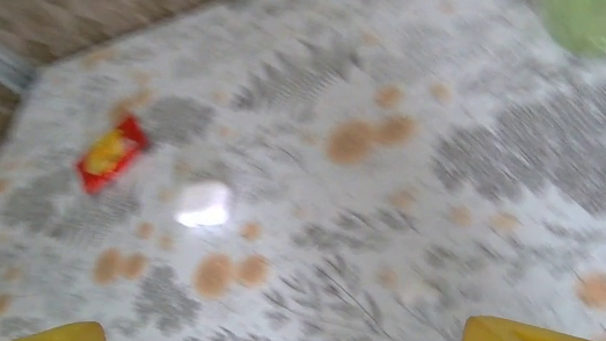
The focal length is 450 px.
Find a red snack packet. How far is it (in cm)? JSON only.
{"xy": [109, 156], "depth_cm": 55.7}
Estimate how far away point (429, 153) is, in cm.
36.6
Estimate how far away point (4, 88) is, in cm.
85.4
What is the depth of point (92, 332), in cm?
8.8
